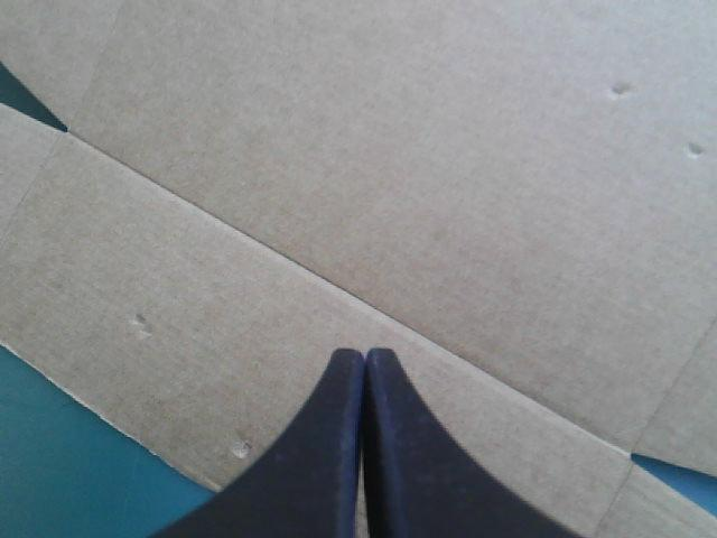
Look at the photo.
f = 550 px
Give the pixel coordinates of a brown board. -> (x=392, y=167)
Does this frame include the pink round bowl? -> no
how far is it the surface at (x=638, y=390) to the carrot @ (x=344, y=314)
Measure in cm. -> I don't see a carrot.
